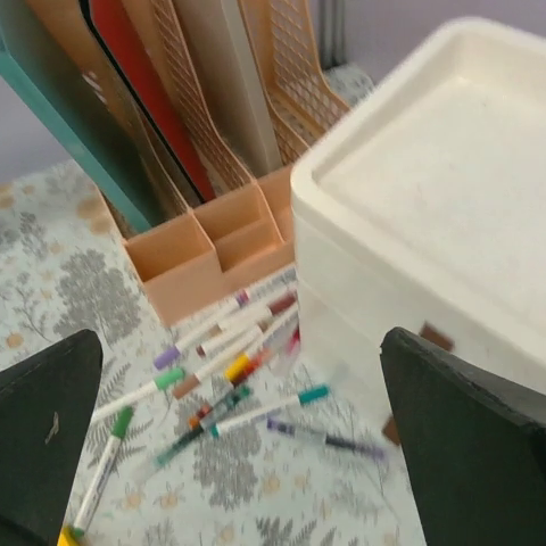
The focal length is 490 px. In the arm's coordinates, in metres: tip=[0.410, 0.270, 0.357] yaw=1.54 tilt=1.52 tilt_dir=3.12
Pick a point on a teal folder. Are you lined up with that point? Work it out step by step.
Teal folder: at (29, 59)
Spot straight below the gripper: (294, 536)
Error right in the image ≈ -0.190 m
Error up in the image ≈ 0.316 m
Image right, in the arm's axes = (cos(yaw), sin(yaw)) = (cos(1.54), sin(1.54)) = (0.031, 1.000)
Image up, in the arm's axes = (-sin(yaw), cos(yaw)) = (-1.000, 0.031)
Move = error right × image right + error up × image up = -0.190 × (0.031, 1.000) + 0.316 × (-1.000, 0.031) = (-0.322, -0.180) m
Goal = tip + move = (0.410, 0.270) + (-0.322, -0.180) = (0.088, 0.090) m
Distance to move = √((-0.322)² + (-0.180)²) = 0.369 m
Lined up (within 0.02 m)? 0.369 ≥ 0.02, so no
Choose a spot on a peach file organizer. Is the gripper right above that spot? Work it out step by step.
Peach file organizer: at (220, 247)
Spot straight below the gripper: (294, 536)
Error right in the image ≈ -0.063 m
Error up in the image ≈ 0.276 m
Image right, in the arm's axes = (cos(yaw), sin(yaw)) = (cos(1.54), sin(1.54)) = (0.031, 1.000)
Image up, in the arm's axes = (-sin(yaw), cos(yaw)) = (-1.000, 0.031)
Move = error right × image right + error up × image up = -0.063 × (0.031, 1.000) + 0.276 × (-1.000, 0.031) = (-0.278, -0.054) m
Goal = tip + move = (0.410, 0.270) + (-0.278, -0.054) = (0.132, 0.216) m
Distance to move = √((-0.278)² + (-0.054)²) = 0.283 m
Lined up (within 0.02 m)? 0.283 ≥ 0.02, so no
